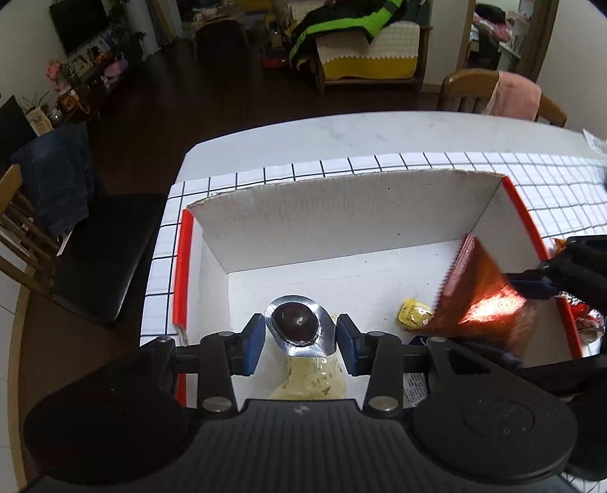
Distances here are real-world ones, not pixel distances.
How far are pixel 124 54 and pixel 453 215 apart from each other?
4016 millimetres

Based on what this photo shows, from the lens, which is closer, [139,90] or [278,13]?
[139,90]

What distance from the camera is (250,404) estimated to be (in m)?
0.060

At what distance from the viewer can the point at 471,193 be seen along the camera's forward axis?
0.731 ft

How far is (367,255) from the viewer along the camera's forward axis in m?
0.291

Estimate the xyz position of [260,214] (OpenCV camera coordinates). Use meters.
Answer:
(-0.032, -0.031, 0.226)

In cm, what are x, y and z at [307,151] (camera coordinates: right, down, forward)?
(1.0, -14.3, 38.4)

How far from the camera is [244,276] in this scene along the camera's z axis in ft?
0.948

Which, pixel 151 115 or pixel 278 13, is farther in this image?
pixel 278 13

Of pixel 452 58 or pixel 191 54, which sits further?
pixel 191 54

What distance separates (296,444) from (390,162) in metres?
0.376

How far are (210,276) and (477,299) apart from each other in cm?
20.2

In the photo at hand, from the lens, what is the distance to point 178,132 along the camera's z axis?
166.4cm

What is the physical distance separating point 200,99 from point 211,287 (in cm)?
217.0

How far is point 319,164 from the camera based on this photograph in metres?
0.368

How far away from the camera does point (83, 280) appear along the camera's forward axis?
2.177ft

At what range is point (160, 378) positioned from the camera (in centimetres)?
6.7

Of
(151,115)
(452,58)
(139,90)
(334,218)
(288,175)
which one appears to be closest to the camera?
(334,218)

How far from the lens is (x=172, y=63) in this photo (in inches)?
99.74

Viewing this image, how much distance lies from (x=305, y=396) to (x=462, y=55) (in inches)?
95.49

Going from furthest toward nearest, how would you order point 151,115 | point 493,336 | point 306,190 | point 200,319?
1. point 151,115
2. point 306,190
3. point 200,319
4. point 493,336

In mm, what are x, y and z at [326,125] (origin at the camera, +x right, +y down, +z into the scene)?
(40, -200, 415)

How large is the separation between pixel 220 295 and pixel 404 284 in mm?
179
